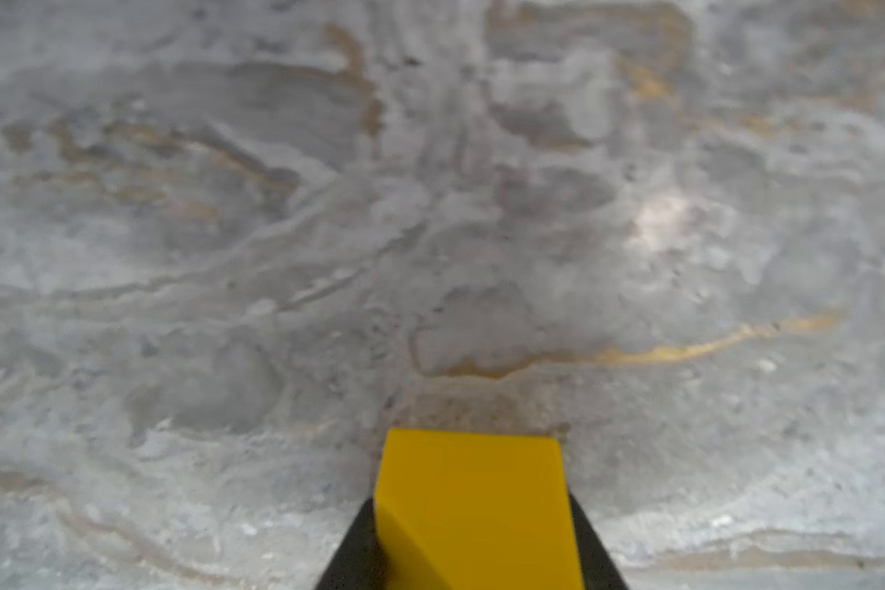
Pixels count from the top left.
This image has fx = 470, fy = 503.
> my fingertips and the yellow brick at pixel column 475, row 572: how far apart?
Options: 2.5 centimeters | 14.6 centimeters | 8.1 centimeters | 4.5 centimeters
2.5 centimeters
